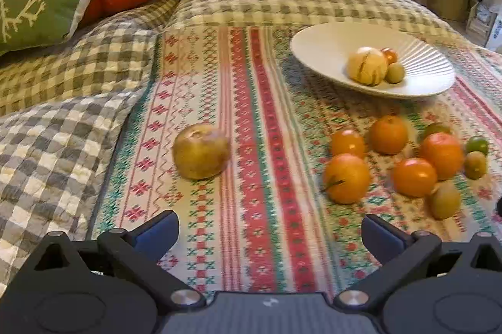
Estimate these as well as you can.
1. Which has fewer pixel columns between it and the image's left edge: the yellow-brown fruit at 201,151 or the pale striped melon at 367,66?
the yellow-brown fruit
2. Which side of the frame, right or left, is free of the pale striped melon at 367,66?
left
